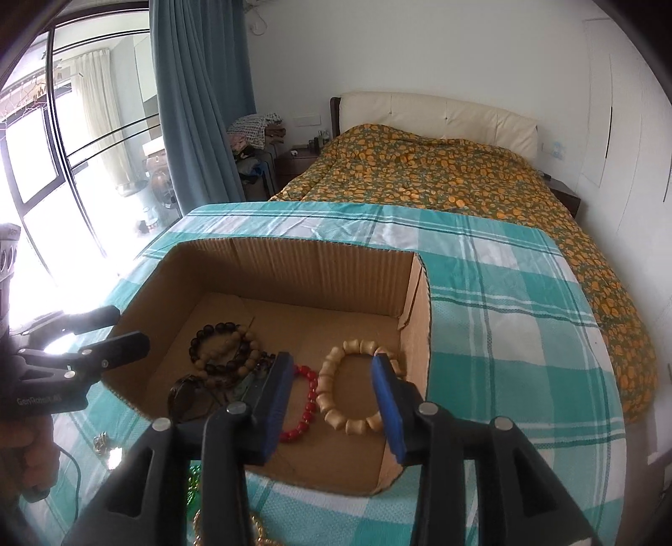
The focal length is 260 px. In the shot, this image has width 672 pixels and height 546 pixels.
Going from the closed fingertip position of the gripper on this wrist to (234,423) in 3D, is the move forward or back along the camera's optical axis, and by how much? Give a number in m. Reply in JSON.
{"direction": "back", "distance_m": 0.063}

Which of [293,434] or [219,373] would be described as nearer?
[293,434]

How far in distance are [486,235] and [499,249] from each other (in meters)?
0.044

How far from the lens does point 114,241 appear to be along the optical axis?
6.720 ft

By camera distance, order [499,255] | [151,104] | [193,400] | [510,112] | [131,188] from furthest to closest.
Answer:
[131,188], [151,104], [510,112], [499,255], [193,400]

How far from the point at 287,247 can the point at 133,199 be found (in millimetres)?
3044

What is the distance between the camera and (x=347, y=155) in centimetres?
163.8

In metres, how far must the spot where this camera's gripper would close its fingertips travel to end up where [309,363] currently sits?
0.133

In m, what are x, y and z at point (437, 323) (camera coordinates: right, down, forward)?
(0.123, 0.038, 0.278)

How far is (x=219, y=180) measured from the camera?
1573 mm

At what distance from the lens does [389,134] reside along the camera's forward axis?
1.600 metres

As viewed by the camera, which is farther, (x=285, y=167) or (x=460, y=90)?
(x=285, y=167)

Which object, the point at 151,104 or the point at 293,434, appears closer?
the point at 293,434

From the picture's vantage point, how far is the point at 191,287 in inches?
12.55

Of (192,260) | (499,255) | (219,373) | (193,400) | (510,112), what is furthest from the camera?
(510,112)

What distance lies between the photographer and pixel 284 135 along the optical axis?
6.932 feet

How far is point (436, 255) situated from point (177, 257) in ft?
1.204

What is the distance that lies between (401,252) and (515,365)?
0.181m

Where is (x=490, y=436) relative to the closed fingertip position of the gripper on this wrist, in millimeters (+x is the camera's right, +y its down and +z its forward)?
(48, 9, -70)

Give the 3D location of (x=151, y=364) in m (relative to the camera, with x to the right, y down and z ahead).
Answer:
(-0.217, 0.090, 0.247)

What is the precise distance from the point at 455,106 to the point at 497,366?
206.1cm

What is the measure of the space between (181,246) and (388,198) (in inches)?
43.32

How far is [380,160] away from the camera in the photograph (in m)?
1.559

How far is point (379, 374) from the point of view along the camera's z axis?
10.2cm

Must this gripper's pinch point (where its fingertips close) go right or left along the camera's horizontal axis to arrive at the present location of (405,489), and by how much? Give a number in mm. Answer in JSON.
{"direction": "right", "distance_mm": 59}

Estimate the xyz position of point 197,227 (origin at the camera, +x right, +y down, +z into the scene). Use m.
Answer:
(-0.311, -0.148, 0.530)

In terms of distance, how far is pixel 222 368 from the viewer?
24.5cm
